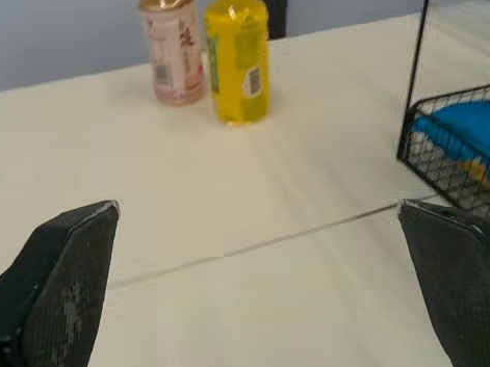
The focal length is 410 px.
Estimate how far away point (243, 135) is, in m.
0.421
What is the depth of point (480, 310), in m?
0.071
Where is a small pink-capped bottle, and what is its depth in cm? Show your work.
Pixel: (169, 33)
Opposite edges: (146, 35), (197, 25)
Span in the image = √((197 - 146)² + (35 - 25)²) = 52 px
Actual span ≈ 5.5 cm
Distance from the camera = focal length × actual span / span in the image = 410 × 5.5 / 52 = 43.4 cm
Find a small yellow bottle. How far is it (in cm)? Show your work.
Pixel: (238, 44)
Opposite edges: (207, 43), (267, 41)
Span in the image = √((267 - 207)² + (43 - 41)²) = 60 px
Actual span ≈ 5.7 cm
Distance from the camera = focal length × actual span / span in the image = 410 × 5.7 / 60 = 39.0 cm
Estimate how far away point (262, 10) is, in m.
0.379
